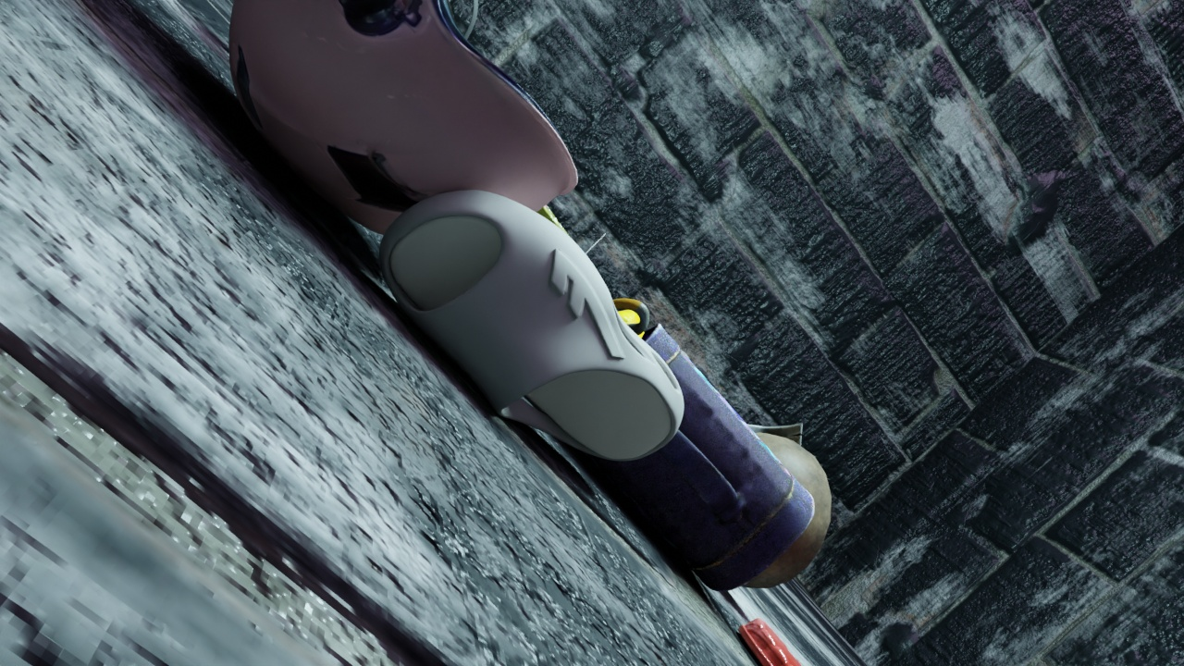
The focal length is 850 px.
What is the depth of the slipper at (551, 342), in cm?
54.8
